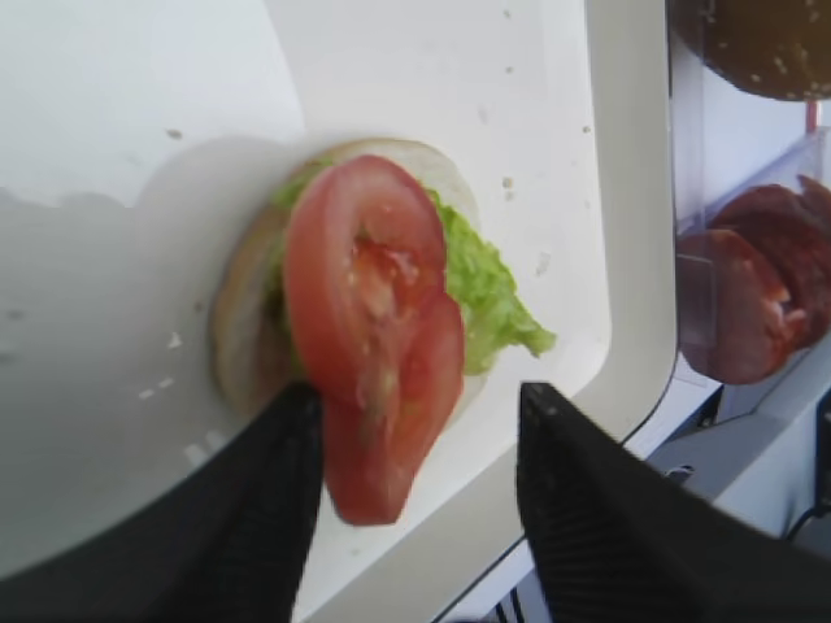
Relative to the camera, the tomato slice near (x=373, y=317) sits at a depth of 120 mm.
